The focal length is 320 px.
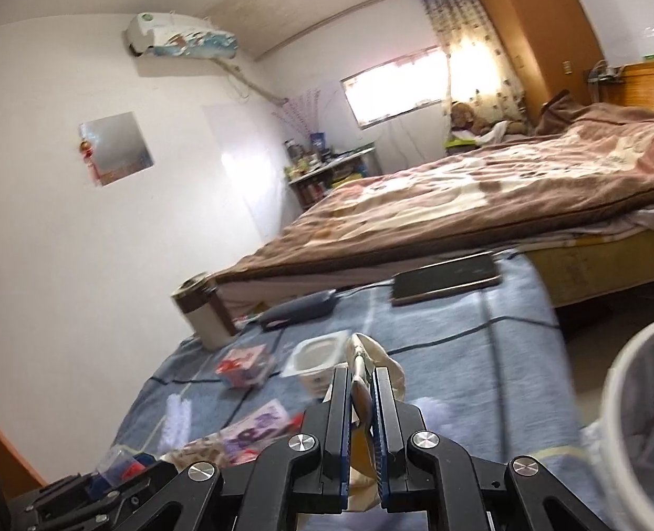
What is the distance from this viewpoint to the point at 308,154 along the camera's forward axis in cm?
291.7

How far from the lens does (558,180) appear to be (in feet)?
2.470

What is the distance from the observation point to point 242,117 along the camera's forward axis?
7.883ft

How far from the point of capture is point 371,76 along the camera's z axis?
2541 mm

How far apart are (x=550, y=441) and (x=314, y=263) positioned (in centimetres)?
73.0

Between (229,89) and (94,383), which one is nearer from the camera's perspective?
(94,383)

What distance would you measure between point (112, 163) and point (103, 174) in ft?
0.292

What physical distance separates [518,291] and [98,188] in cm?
169.4

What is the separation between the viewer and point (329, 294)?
1.678 feet

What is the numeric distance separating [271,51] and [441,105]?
1.711 m

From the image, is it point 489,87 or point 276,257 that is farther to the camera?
point 489,87

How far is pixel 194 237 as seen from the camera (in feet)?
5.782

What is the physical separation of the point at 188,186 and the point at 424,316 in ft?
5.903

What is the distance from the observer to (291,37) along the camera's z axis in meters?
2.551

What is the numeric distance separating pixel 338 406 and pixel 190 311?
514 millimetres

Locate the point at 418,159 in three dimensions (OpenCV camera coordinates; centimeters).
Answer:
(79.9, -96.3, 271.2)

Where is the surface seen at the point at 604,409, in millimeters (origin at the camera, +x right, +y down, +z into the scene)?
(200, 99, 152)

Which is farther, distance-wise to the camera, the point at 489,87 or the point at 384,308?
the point at 489,87

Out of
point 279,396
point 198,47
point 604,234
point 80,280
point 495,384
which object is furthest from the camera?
point 198,47

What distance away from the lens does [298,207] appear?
9.215 ft

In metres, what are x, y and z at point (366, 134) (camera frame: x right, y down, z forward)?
(0.343, -1.205, 2.791)

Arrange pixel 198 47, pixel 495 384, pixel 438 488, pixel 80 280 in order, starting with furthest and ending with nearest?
pixel 198 47, pixel 80 280, pixel 495 384, pixel 438 488

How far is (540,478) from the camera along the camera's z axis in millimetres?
50
